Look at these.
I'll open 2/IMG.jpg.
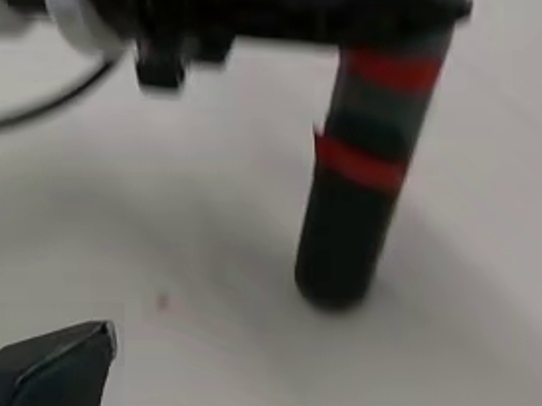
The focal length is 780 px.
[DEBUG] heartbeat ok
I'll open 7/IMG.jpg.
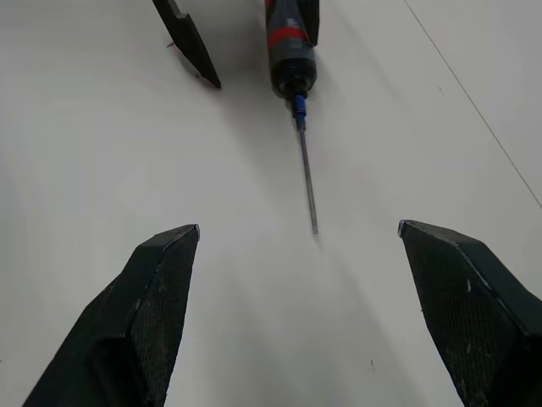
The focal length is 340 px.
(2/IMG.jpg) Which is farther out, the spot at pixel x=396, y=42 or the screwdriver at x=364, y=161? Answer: The screwdriver at x=364, y=161
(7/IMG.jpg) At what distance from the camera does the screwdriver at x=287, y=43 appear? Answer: 23.4 cm
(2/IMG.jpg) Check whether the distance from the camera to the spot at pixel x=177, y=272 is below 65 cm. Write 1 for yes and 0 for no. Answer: 1
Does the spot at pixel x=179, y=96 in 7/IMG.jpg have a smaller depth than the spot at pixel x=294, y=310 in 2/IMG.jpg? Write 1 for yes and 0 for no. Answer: 1
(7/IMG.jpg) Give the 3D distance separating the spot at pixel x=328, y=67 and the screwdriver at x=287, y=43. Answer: 5.6 cm
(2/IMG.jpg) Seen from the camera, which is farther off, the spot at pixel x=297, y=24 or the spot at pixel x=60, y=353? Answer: The spot at pixel x=297, y=24
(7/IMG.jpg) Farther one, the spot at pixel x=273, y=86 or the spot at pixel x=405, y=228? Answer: The spot at pixel x=273, y=86
